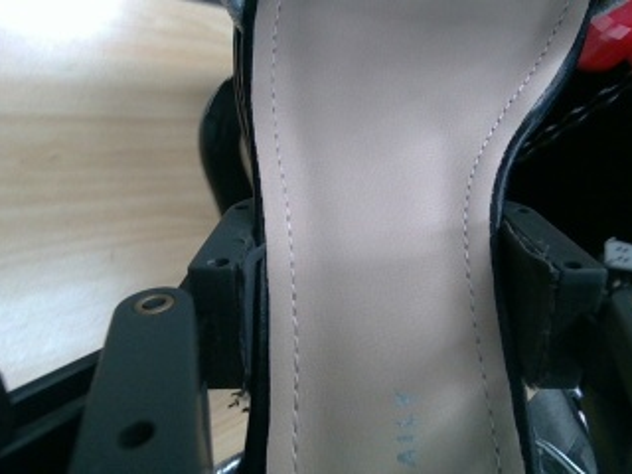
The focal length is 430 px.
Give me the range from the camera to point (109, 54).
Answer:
413 mm
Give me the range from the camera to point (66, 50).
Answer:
391 mm
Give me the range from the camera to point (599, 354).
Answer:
69 mm
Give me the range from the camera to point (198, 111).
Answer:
445 mm
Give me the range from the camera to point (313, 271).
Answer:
86 mm
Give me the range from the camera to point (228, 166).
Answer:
421 mm
